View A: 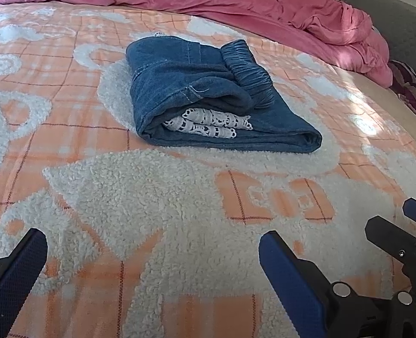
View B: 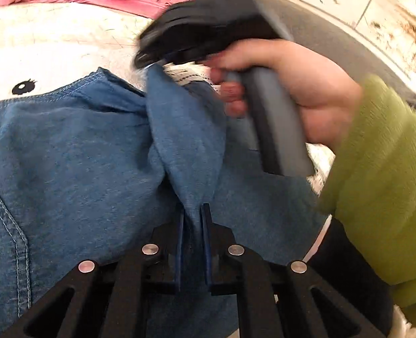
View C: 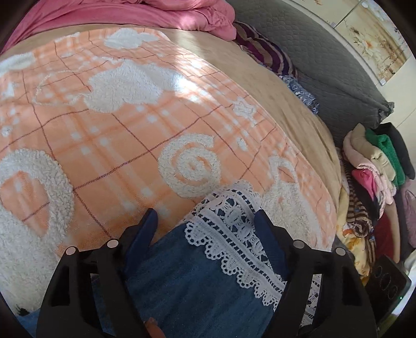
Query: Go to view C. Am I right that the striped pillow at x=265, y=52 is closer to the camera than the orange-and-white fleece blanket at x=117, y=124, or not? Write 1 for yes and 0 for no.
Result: 0
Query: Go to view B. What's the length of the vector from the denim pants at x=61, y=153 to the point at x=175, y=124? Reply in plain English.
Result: The distance is about 3.2 in.
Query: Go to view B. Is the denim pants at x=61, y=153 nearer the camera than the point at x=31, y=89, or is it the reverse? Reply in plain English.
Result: Closer: the denim pants at x=61, y=153
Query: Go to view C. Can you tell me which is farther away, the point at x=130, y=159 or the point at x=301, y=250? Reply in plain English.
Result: The farther one is the point at x=130, y=159.
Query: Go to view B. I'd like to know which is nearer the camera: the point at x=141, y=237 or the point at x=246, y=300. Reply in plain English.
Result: The point at x=246, y=300 is nearer the lens.
